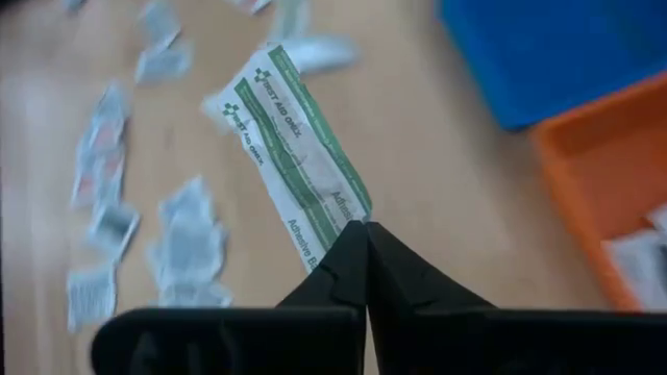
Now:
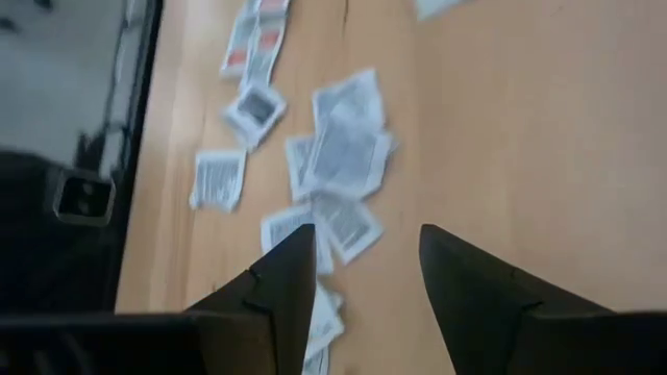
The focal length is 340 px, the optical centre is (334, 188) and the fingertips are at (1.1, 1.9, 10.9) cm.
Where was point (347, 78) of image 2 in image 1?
[182, 187]
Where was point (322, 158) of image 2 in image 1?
[174, 256]
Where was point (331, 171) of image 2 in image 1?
[184, 263]
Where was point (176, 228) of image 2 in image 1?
[59, 351]
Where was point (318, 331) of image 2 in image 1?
out of view
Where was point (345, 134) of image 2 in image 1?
[187, 233]
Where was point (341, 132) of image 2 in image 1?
[184, 232]
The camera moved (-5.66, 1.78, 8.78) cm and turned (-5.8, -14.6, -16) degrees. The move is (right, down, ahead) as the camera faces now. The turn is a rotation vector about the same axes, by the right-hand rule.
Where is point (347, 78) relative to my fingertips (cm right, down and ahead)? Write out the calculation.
In image 1: (182, 187)
Lens distortion: small
With the camera's turn undone = (182, 187) rotated by (5.8, 14.6, 16) degrees = (285, 126)
Parallax in x = 285 − 347 = -62 px
Pixels from centre = 285 − 334 = -49 px
Depth = (focal length × move right − pixels from centre × move ahead) / parallax = (340 × (-5.66) − (-49) × 8.78) / (-62) = (-1924.4 − (-430.22)) / (-62) = -1494.18 / (-62) = 24.1 cm
Right of the camera = (x − centre x) × depth / focal length = (347 − 334) × 24.1 / 340 = 0.9 cm
Down from the camera = (y − centre y) × depth / focal length = (78 − 188) × 24.1 / 340 = -7.8 cm
Offset = (right, down, depth) − fingertips = (0.9, -7.8, 24.1) − (1.1, 1.9, 10.9) = (-0.2, -9.7, 13.2) cm
Between the fingers? no
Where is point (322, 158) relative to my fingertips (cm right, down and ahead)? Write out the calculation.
In image 1: (174, 256)
Lens distortion: small
With the camera's turn undone = (174, 256) rotated by (5.8, 14.6, 16) degrees = (264, 186)
Parallax in x = 264 − 322 = -58 px
Pixels from centre = 264 − 334 = -70 px
Depth = (focal length × move right − pixels from centre × move ahead) / parallax = (340 × (-5.66) − (-70) × 8.78) / (-58) = (-1924.4 − (-614.6)) / (-58) = -1309.8 / (-58) = 22.6 cm
Right of the camera = (x − centre x) × depth / focal length = (322 − 334) × 22.6 / 340 = -0.8 cm
Down from the camera = (y − centre y) × depth / focal length = (158 − 188) × 22.6 / 340 = -2.0 cm
Offset = (right, down, depth) − fingertips = (-0.8, -2.0, 22.6) − (1.1, 1.9, 10.9) = (-1.9, -3.9, 11.7) cm
Between the fingers? no
